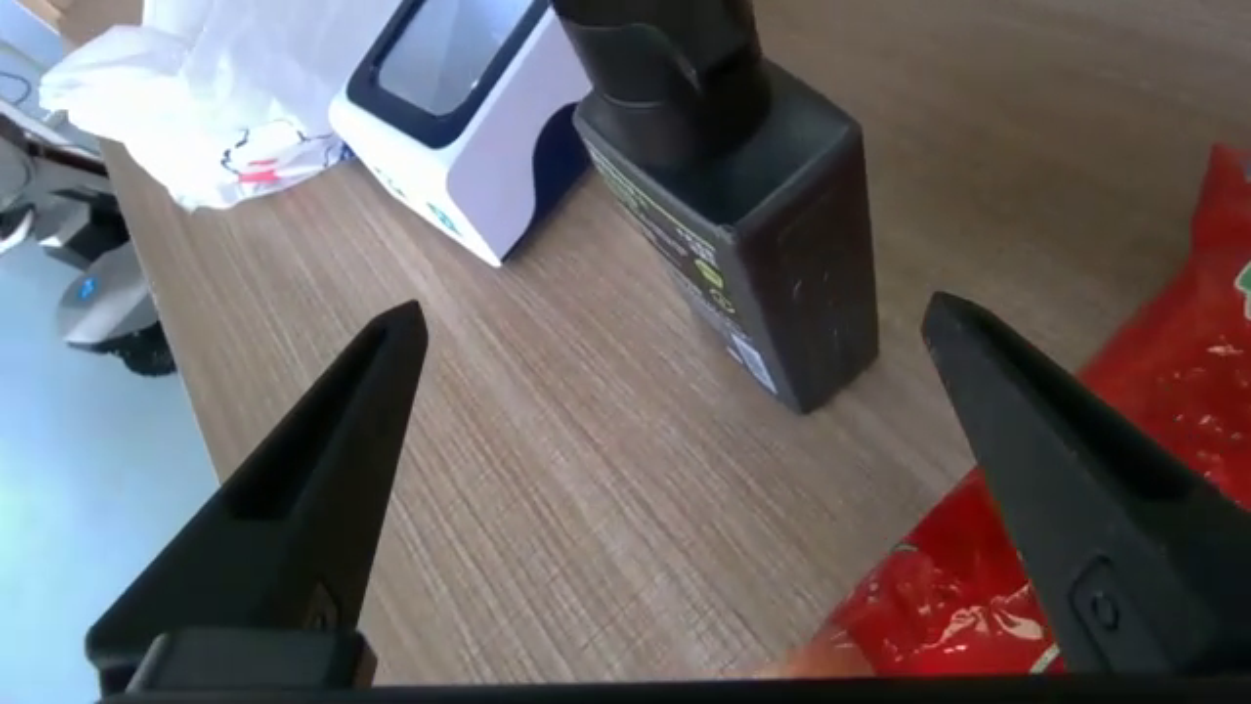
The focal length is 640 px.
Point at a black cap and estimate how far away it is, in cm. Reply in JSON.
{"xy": [667, 49], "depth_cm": 9.9}
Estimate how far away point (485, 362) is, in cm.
25.7
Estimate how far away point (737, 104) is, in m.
0.115
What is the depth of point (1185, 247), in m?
0.181
